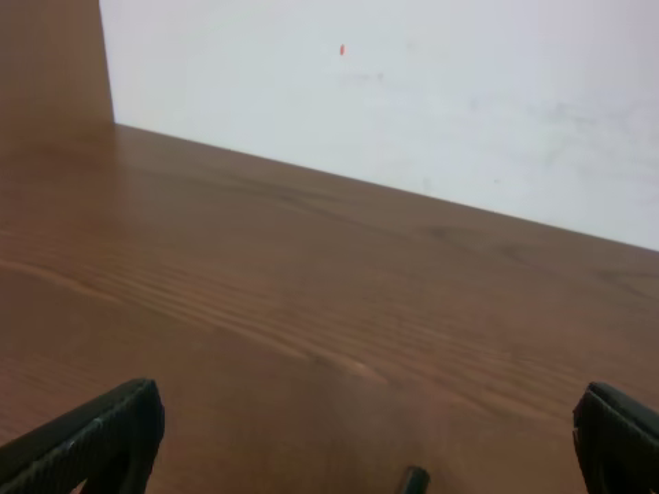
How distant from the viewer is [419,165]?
0.602 meters

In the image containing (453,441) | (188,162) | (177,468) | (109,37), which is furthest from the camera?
(109,37)

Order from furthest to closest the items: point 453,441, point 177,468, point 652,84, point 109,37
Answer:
point 109,37 → point 652,84 → point 453,441 → point 177,468

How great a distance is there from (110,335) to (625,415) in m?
0.345

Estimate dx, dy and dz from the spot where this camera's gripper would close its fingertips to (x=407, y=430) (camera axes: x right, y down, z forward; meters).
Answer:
(0.045, 0.087, 0.196)

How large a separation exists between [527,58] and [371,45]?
0.189m

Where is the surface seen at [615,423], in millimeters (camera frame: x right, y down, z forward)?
(53, 33, 78)

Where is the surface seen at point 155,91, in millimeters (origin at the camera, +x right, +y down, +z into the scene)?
(-261, -236, 695)

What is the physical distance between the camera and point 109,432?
84 mm

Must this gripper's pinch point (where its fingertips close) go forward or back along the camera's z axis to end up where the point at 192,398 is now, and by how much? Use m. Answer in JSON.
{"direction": "forward", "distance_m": 0.205}

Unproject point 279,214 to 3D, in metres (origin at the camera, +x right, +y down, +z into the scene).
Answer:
(-0.057, -0.038, 0.530)

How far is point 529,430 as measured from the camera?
0.296 meters

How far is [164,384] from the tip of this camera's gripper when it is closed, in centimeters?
25.0

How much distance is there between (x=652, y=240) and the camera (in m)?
0.538

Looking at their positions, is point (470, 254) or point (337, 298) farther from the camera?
point (470, 254)

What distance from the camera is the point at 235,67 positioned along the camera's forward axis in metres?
0.633

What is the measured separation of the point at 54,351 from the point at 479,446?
29.9cm

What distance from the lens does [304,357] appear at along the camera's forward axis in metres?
0.340

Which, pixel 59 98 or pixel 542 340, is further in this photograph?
pixel 59 98

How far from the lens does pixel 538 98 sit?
0.511m

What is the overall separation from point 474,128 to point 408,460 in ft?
1.383

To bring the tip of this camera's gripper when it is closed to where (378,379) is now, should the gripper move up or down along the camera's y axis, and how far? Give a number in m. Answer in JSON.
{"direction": "down", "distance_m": 0.064}

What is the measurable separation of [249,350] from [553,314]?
284mm

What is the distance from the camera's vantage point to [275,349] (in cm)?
34.4

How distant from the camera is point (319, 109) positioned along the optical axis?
616 millimetres

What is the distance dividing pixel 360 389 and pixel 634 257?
42.6 cm

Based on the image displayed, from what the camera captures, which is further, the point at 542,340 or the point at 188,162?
the point at 188,162
